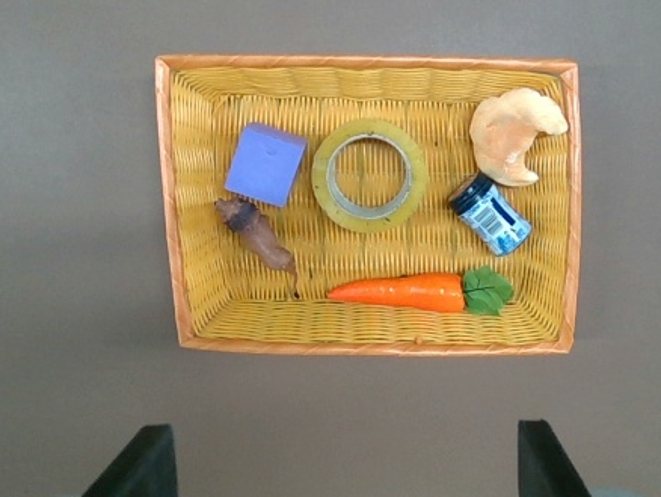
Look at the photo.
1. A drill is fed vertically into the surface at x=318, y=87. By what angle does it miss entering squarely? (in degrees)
65
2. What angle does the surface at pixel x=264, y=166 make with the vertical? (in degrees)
88
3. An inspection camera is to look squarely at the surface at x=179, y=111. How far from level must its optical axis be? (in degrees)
27
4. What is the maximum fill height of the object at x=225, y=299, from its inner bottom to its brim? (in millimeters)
67
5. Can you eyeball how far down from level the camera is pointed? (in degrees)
78
